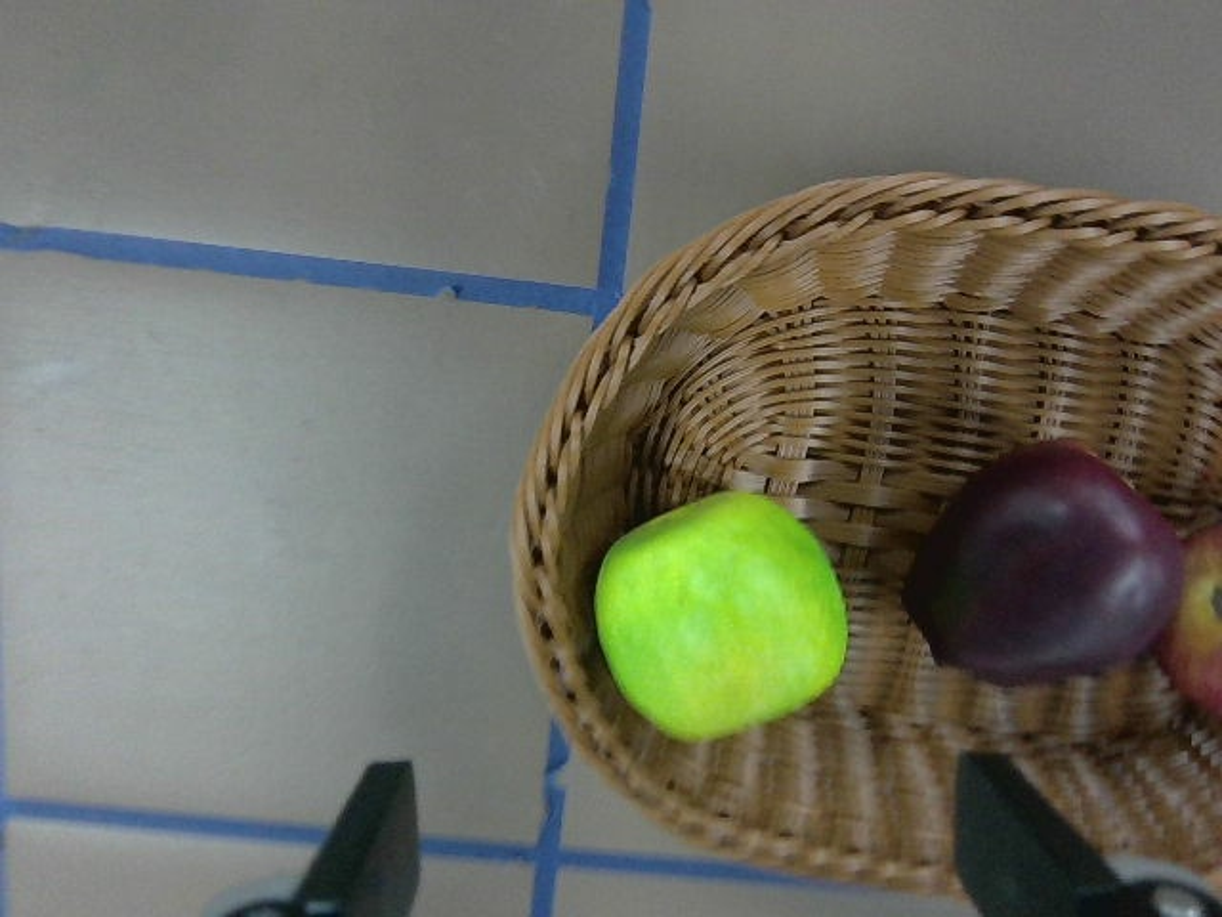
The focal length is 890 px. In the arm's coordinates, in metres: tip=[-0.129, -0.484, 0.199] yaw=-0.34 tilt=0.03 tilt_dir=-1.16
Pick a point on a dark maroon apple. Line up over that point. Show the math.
Dark maroon apple: pixel (1045, 577)
Going straight down, the gripper lands at: (645, 587)
Gap right in the image ≈ 0.128 m
Gap up in the image ≈ 0.000 m
Image right, in the arm's axes = (cos(yaw), sin(yaw)) = (cos(-0.34), sin(-0.34)) = (0.943, -0.333)
Image up, in the arm's axes = (-sin(yaw), cos(yaw)) = (0.333, 0.943)
Move = gap right × image right + gap up × image up = 0.128 × (0.943, -0.333) + 0.000 × (0.333, 0.943) = (0.121, -0.043) m
Goal = tip + move = (-0.129, -0.484) + (0.121, -0.043) = (-0.008, -0.527) m
Length of the move = √(0.121² + (-0.043)²) = 0.128 m
Lined up before moving (within 0.02 m)? 0.128 ≥ 0.02, so no
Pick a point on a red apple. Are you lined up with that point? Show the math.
Red apple: pixel (1190, 648)
Going straight down, the gripper lands at: (645, 587)
Gap right in the image ≈ 0.187 m
Gap up in the image ≈ -0.030 m
Image right, in the arm's axes = (cos(yaw), sin(yaw)) = (cos(-0.34), sin(-0.34)) = (0.943, -0.333)
Image up, in the arm's axes = (-sin(yaw), cos(yaw)) = (0.333, 0.943)
Move = gap right × image right + gap up × image up = 0.187 × (0.943, -0.333) + (-0.030) × (0.333, 0.943) = (0.166, -0.091) m
Goal = tip + move = (-0.129, -0.484) + (0.166, -0.091) = (0.037, -0.575) m
Length of the move = √(0.166² + (-0.091)²) = 0.189 m
Lined up (within 0.02 m)? 0.189 ≥ 0.02, so no
